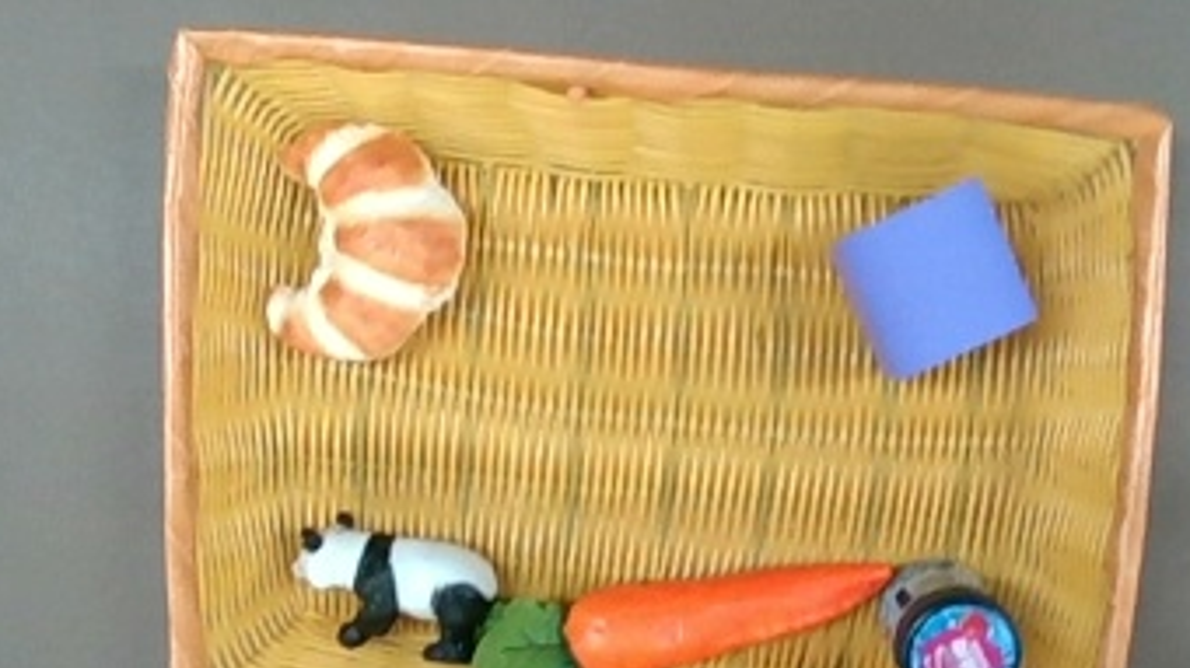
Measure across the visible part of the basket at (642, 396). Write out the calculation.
Physical size ≈ 39.9 cm
Edges: (167, 379), (1151, 461)
Size in pixels = √((1151 − 167)² + (461 − 379)²) = 987 px
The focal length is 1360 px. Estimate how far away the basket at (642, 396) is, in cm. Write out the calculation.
Depth = focal length × physical size ÷ size in pixels = 1360 × 39.9 ÷ 987 = 55.0 cm
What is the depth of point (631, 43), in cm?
58.3
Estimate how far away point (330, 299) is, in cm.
56.5
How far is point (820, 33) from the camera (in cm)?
57.9
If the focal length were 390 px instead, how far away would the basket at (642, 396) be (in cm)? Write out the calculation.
Depth = focal length × physical size ÷ size in pixels = 390 × 39.9 ÷ 987 = 15.8 cm
